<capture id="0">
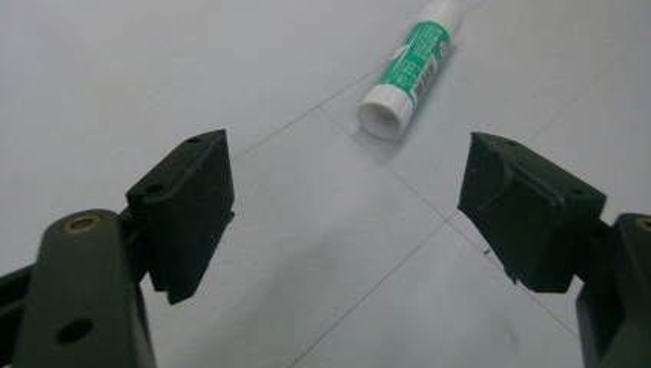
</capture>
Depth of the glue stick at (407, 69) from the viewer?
16.7 cm.

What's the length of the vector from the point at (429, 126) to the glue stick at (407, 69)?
3.3 cm.

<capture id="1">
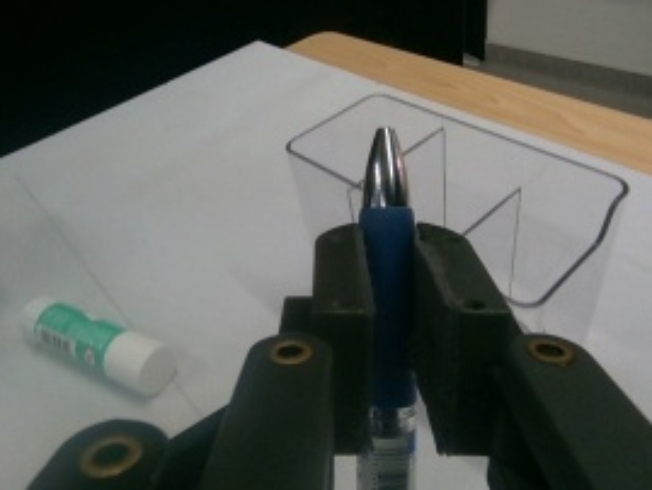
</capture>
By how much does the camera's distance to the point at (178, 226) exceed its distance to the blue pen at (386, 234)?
27.3 cm.

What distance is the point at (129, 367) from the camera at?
25.9 cm.

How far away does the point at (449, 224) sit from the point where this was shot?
26.1 cm.

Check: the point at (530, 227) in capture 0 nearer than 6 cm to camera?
No.

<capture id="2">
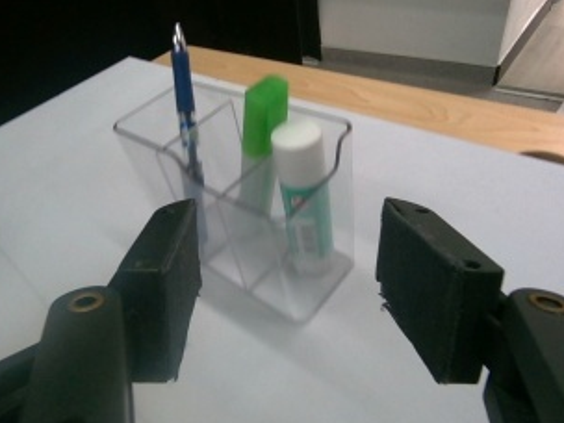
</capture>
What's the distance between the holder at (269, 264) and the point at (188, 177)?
6.0 cm.

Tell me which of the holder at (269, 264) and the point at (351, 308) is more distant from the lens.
The point at (351, 308).

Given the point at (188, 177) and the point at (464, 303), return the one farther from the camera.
The point at (188, 177).

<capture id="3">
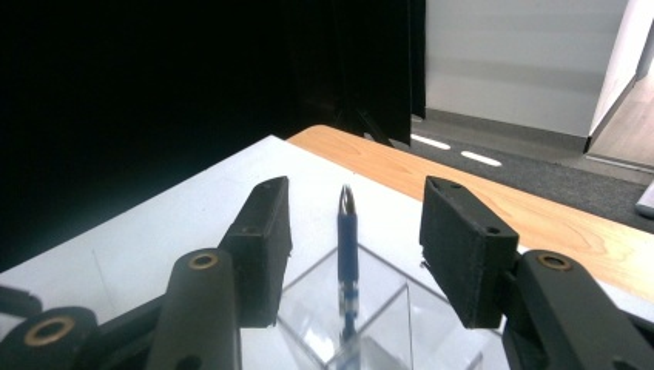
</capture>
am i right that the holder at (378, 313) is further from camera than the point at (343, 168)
No.

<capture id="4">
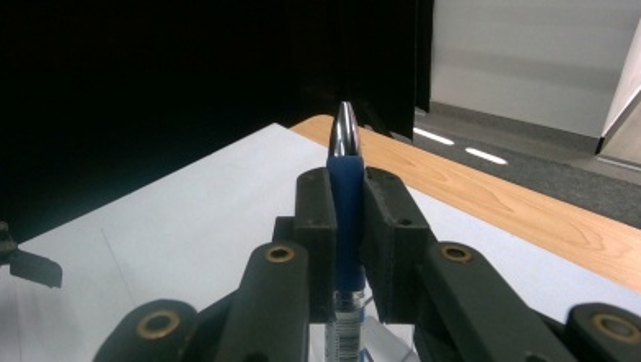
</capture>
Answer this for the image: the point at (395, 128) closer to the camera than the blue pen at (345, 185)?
No.

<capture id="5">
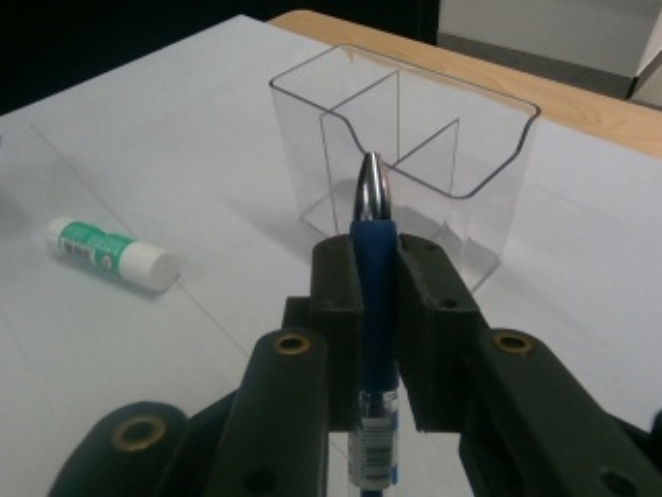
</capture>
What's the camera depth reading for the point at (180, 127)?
41.7 cm.

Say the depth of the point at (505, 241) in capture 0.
8.8 cm.

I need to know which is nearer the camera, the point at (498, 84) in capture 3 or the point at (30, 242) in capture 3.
The point at (30, 242) in capture 3.

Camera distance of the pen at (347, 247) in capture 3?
18.3 cm.

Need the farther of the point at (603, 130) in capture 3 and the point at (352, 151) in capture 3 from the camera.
The point at (603, 130) in capture 3.

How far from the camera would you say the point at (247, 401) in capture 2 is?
20.5 cm.

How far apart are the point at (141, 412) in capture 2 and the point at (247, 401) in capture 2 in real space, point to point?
5.7 cm.

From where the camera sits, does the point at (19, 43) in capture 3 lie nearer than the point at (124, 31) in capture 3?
Yes.

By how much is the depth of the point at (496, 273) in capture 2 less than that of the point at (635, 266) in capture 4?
23.8 cm.

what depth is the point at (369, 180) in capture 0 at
16.4 cm.

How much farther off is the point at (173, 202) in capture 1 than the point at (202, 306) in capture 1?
8.4 cm.

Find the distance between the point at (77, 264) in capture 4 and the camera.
38.3 cm.

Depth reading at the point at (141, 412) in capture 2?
20.8 cm.

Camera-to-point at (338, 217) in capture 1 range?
23.2 cm.

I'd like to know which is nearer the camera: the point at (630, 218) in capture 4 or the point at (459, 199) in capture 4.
The point at (459, 199) in capture 4.

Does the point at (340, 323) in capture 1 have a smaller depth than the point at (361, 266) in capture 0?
Yes.

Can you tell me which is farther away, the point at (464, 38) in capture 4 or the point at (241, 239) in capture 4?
The point at (464, 38) in capture 4.

